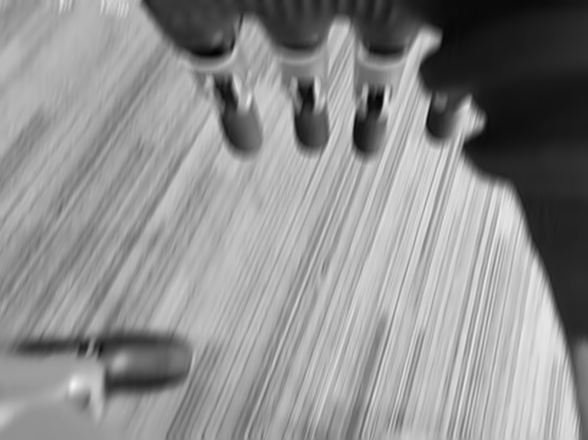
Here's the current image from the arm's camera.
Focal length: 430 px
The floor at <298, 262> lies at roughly 26.9 inches from the camera.
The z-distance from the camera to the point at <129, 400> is 23.1 inches.
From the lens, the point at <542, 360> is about 28.8 inches away.
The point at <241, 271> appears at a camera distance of 26.0 inches.
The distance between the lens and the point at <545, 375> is 28.6 inches.
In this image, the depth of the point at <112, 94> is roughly 26.3 inches.
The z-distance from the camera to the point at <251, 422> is 24.0 inches.
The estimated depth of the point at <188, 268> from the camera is 25.1 inches.
